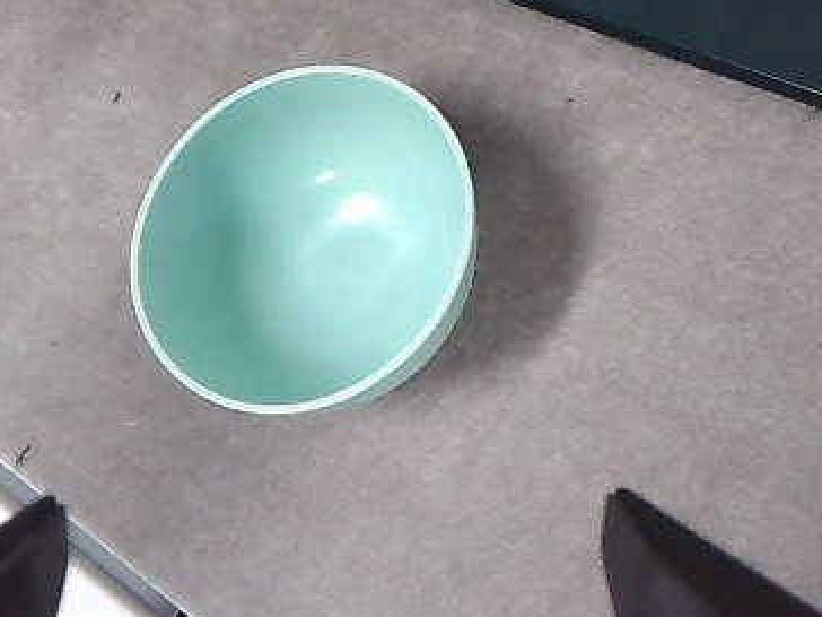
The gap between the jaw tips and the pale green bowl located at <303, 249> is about 27 centimeters.
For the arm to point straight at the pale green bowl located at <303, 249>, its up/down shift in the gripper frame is 6 centimeters down.
